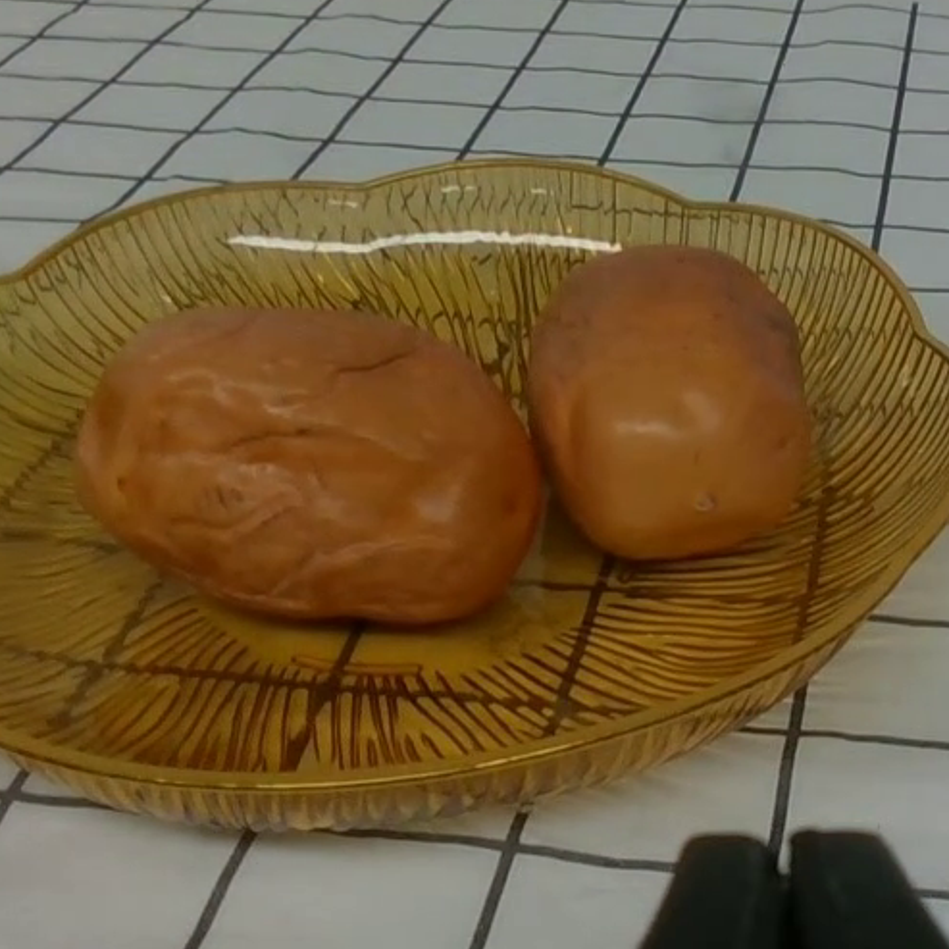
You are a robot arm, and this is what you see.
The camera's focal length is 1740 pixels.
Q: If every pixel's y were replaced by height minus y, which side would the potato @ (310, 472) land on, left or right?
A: left
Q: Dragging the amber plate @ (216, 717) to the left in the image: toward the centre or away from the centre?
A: away from the centre
